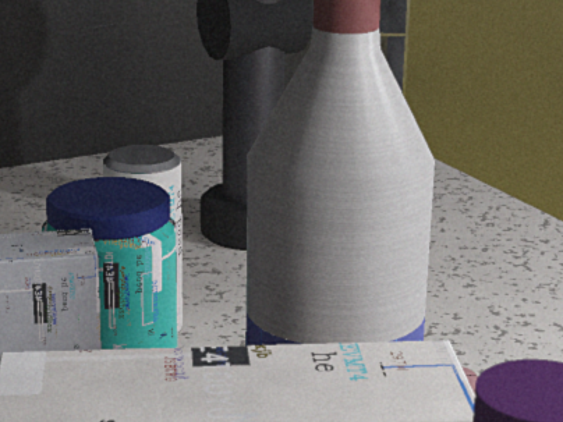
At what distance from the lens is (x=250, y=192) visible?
0.66 metres

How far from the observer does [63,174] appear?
4.399 feet

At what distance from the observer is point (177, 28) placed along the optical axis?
1.40 m

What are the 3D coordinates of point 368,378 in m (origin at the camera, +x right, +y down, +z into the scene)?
(0.031, 0.060, 0.501)

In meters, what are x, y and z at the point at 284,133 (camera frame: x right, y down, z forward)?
(0.002, -0.035, 0.639)

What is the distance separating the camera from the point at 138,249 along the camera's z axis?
2.730 ft

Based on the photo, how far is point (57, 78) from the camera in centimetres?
135.4

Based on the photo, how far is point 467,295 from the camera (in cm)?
109.3

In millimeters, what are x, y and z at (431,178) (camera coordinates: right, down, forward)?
(69, -15, 654)

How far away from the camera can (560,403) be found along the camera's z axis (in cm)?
29.6

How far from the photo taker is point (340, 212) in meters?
0.63

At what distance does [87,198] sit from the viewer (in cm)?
85.2
